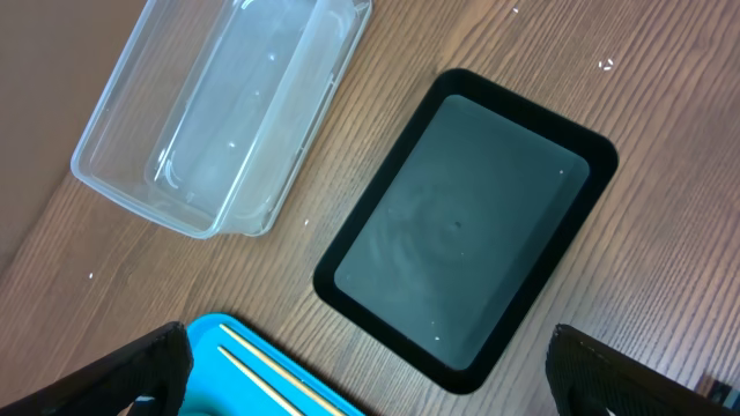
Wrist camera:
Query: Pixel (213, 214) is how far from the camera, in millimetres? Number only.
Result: 445
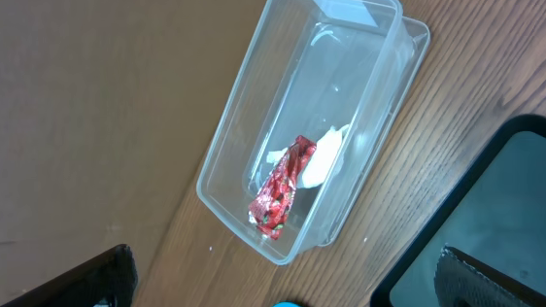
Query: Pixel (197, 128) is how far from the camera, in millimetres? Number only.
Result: 572
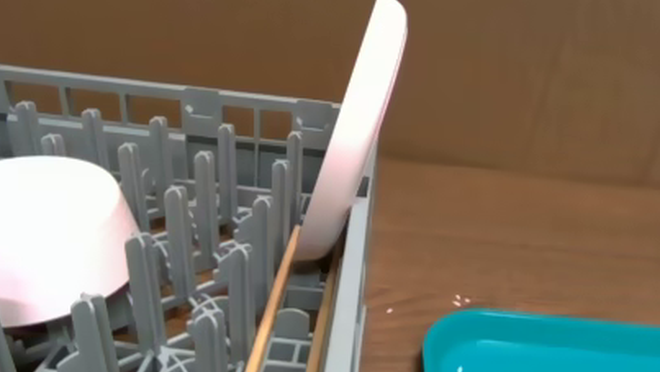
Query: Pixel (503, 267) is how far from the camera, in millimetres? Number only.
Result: 431
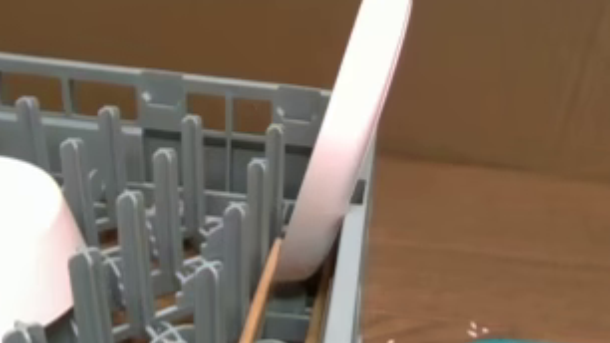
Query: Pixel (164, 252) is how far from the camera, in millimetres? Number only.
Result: 387
